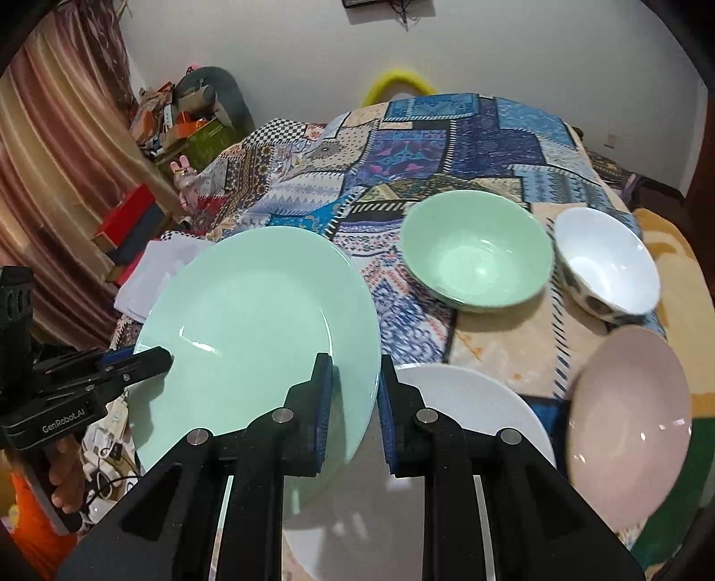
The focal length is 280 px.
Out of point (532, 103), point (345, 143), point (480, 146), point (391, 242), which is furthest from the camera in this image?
point (532, 103)

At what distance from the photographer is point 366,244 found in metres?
0.32

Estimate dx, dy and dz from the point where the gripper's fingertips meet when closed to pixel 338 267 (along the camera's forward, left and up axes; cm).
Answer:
(0.9, 0.6, 5.1)

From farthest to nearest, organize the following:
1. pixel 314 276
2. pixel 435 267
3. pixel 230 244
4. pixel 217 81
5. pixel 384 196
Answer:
pixel 217 81 → pixel 384 196 → pixel 435 267 → pixel 230 244 → pixel 314 276

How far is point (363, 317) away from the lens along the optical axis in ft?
0.40

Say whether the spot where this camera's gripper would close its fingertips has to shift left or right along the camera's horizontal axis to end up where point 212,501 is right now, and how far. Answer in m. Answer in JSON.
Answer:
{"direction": "left", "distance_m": 0.038}

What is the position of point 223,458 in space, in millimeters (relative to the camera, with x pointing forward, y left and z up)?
(63, 36, -46)

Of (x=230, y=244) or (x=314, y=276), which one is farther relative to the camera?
(x=230, y=244)

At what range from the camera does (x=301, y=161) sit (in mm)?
682

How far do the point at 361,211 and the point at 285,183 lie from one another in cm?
27.7

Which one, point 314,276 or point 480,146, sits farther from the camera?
point 480,146

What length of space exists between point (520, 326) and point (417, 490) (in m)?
0.15

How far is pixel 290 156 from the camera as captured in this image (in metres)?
0.76

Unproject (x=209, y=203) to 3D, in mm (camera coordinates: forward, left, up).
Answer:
(828, 482, 323)

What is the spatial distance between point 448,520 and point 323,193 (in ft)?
1.80

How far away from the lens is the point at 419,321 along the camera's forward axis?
0.23 m

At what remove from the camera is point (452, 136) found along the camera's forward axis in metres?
0.51

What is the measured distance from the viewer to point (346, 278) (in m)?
0.13

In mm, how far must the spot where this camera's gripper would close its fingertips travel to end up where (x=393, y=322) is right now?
111

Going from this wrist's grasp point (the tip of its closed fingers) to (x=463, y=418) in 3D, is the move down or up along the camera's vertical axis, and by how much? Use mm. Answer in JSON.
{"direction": "down", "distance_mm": 47}

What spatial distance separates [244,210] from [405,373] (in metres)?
0.72

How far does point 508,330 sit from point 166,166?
1.70m

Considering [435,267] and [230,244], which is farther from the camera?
[435,267]

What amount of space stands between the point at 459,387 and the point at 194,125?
1.61 m

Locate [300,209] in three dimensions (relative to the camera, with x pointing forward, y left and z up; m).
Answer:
(0.534, 0.099, 0.177)

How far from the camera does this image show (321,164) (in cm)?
55.5

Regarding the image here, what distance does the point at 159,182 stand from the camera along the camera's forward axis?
4.000 feet
